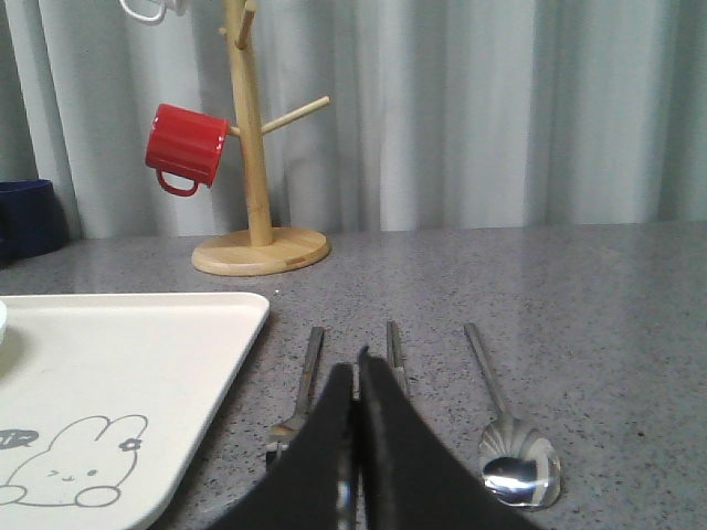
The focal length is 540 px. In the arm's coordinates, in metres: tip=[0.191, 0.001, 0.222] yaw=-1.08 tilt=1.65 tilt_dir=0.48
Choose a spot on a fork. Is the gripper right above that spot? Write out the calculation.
Fork: pixel (298, 400)
Spot straight below the gripper: below the picture
Error right in the picture ≈ -0.042 m
Error up in the picture ≈ 0.181 m
Picture right, in the arm's axes = (cos(yaw), sin(yaw)) = (cos(-1.08), sin(-1.08)) = (0.471, -0.882)
Picture up, in the arm's axes = (-sin(yaw), cos(yaw)) = (0.882, 0.471)
Move = error right × picture right + error up × picture up = -0.042 × (0.471, -0.882) + 0.181 × (0.882, 0.471) = (0.140, 0.122) m
New position = tip + move = (0.191, 0.001) + (0.140, 0.122) = (0.331, 0.123) m
Distance to move = √(0.140² + 0.122²) = 0.186 m
Lined up (within 0.02 m)? 0.186 ≥ 0.02, so no
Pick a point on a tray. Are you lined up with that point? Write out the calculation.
Tray: pixel (134, 363)
Spot straight below the gripper: below the picture
Error right in the picture ≈ -0.160 m
Error up in the picture ≈ 0.236 m
Picture right, in the arm's axes = (cos(yaw), sin(yaw)) = (cos(-1.08), sin(-1.08)) = (0.471, -0.882)
Picture up, in the arm's axes = (-sin(yaw), cos(yaw)) = (0.882, 0.471)
Move = error right × picture right + error up × picture up = -0.160 × (0.471, -0.882) + 0.236 × (0.882, 0.471) = (0.133, 0.252) m
New position = tip + move = (0.191, 0.001) + (0.133, 0.252) = (0.324, 0.253) m
Distance to move = √(0.133² + 0.252²) = 0.285 m
Lined up (within 0.02 m)? 0.285 ≥ 0.02, so no
